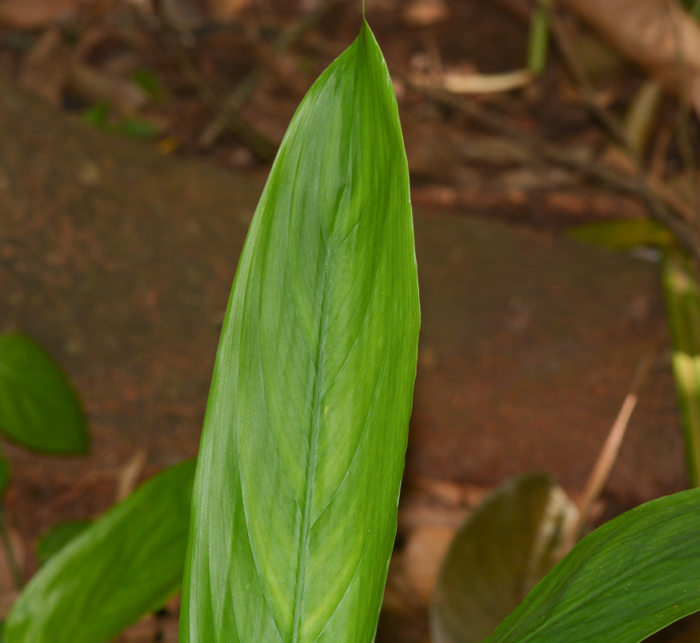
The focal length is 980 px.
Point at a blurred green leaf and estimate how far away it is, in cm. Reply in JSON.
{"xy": [624, 234], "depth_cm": 44.5}
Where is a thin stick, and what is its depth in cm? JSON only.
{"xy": [608, 455], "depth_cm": 35.6}
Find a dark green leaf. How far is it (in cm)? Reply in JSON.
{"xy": [59, 538], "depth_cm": 37.3}
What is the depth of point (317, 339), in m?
0.234
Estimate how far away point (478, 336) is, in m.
0.395
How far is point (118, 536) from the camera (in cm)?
27.4
